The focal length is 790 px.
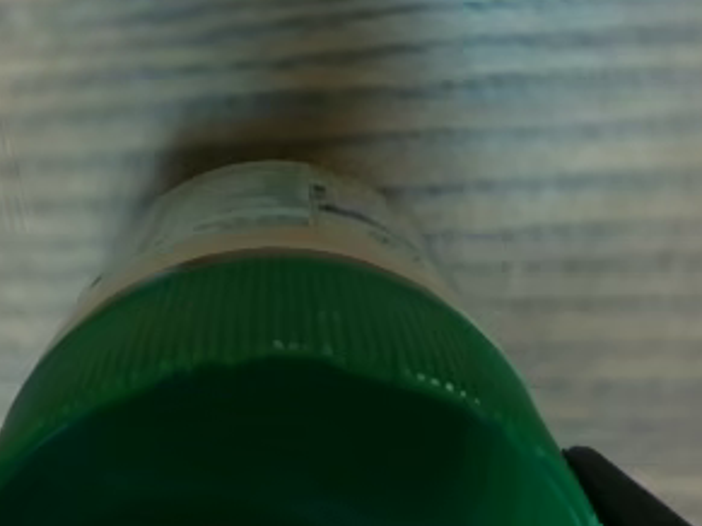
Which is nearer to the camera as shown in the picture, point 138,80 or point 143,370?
point 143,370

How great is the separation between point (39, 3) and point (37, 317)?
0.062m

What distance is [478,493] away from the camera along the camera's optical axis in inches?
2.77

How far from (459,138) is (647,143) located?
0.114 feet

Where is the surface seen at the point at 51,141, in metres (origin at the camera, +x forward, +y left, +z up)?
(0.146, 0.058, 0.023)

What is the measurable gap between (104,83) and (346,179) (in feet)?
0.161

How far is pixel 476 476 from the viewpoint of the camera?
0.070 m

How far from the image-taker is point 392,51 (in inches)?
5.57

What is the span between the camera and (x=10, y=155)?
147 millimetres

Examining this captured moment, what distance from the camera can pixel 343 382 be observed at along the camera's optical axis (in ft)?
0.219

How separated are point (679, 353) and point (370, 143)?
0.074 m

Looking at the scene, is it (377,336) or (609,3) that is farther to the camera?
(609,3)

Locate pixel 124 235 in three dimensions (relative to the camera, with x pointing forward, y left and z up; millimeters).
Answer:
(151, 45, 6)

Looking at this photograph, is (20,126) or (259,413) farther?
(20,126)

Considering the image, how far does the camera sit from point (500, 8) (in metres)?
0.139

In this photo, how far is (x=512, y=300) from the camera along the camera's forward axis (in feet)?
0.510

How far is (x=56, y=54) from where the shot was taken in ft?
0.463

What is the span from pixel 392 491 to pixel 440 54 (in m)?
0.093

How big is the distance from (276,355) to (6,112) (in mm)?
105

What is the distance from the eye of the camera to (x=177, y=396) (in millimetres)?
66

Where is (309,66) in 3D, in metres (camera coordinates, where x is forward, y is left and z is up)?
(0.142, 0.008, 0.036)
